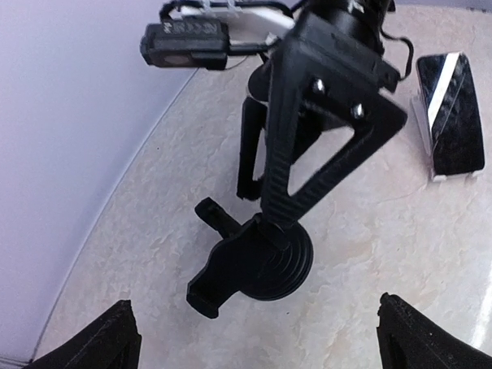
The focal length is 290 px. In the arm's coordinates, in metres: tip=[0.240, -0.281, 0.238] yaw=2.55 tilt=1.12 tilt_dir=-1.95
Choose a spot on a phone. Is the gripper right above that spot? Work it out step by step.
Phone: at (449, 93)
Going straight down, the gripper lands at: (345, 335)
Offset right in the image ≈ 0.184 m
Offset up in the image ≈ 0.219 m
Image right, in the arm's axes = (cos(yaw), sin(yaw)) = (cos(2.55), sin(2.55)) = (-0.830, 0.558)
Image up, in the arm's axes = (-sin(yaw), cos(yaw)) = (-0.558, -0.830)
Move = offset right × image right + offset up × image up = 0.184 × (-0.830, 0.558) + 0.219 × (-0.558, -0.830) = (-0.275, -0.079) m
Goal = tip + move = (0.240, -0.281) + (-0.275, -0.079) = (-0.035, -0.360) m
Distance to move = √((-0.275)² + (-0.079)²) = 0.286 m
Lined up (within 0.02 m)? 0.286 ≥ 0.02, so no
